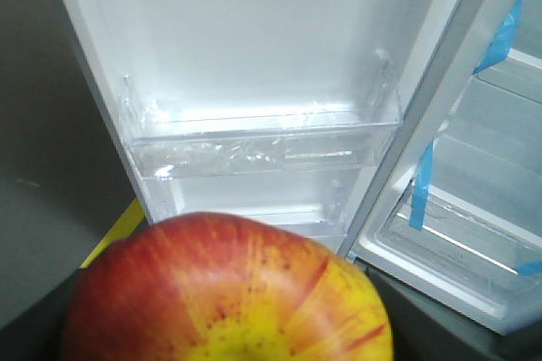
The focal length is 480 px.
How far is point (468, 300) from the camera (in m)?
1.008
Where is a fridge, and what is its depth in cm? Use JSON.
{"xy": [350, 107], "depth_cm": 54.5}
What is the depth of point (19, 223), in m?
1.268
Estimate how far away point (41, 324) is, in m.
0.089
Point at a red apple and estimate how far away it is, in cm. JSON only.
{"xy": [213, 322], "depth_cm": 8.6}
